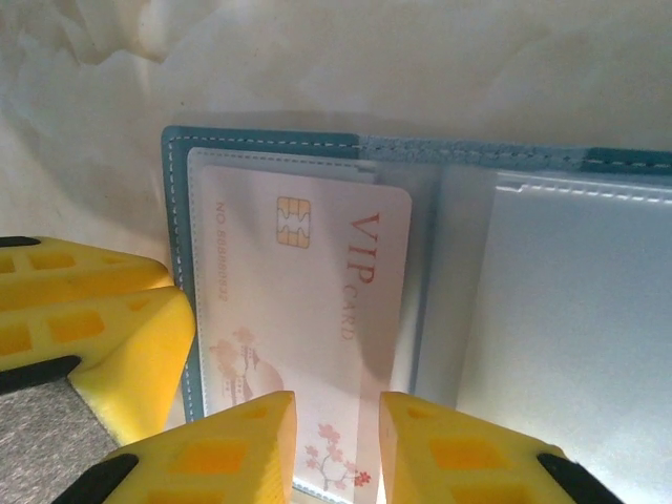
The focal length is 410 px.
right or left: where does the credit card located at [315, 294] have to go to get to the neighbour pocket located at [573, 336]? right
Does a 33 millimeters forward stroke of the gripper leave the fingertips short of the credit card located at [315, 294]? no
